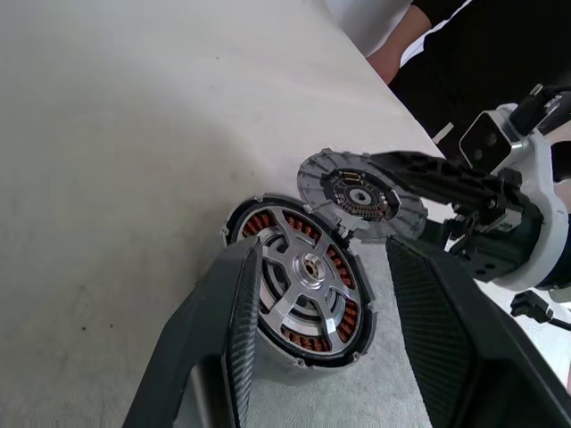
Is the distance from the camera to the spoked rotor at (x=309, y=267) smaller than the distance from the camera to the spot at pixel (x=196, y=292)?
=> Nope
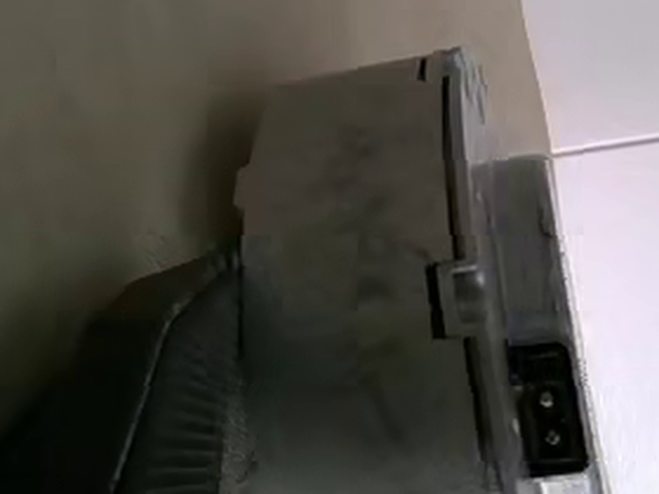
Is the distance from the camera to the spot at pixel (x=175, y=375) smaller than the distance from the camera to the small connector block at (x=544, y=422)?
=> Yep
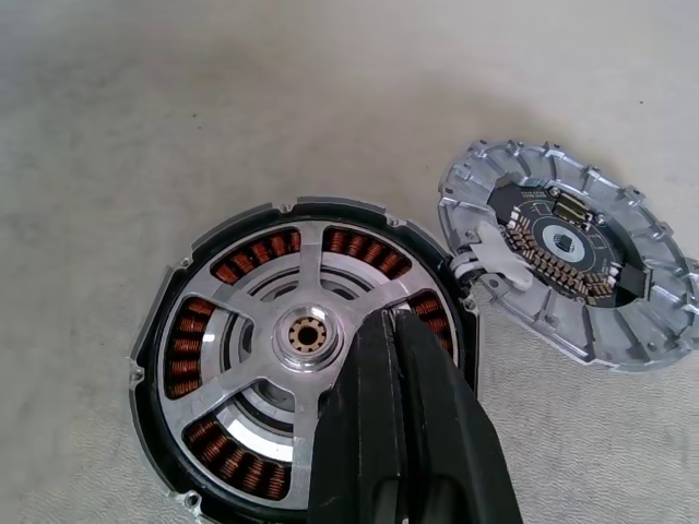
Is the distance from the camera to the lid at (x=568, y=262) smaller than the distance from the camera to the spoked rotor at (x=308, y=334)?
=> Nope
